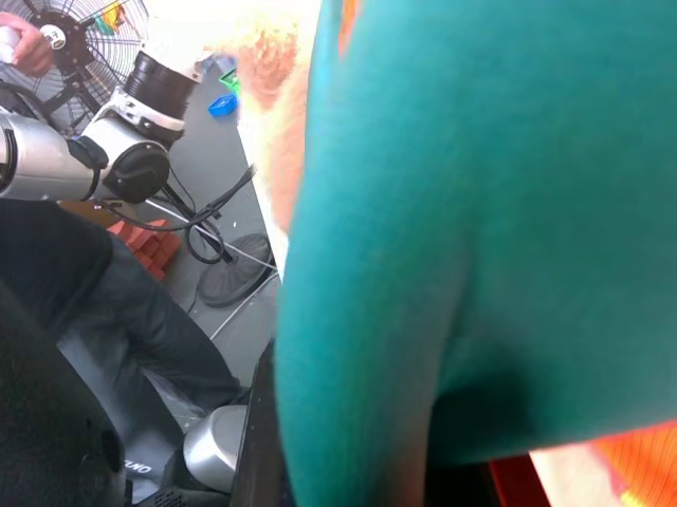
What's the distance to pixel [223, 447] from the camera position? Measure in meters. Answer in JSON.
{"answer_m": 0.425}
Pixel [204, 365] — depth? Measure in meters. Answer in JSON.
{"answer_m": 0.913}
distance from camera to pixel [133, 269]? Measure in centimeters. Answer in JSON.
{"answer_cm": 75.7}
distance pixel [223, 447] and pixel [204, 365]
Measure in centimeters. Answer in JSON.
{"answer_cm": 51.9}
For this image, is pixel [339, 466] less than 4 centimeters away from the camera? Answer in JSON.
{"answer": false}
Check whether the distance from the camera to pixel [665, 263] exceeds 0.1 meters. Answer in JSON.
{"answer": false}
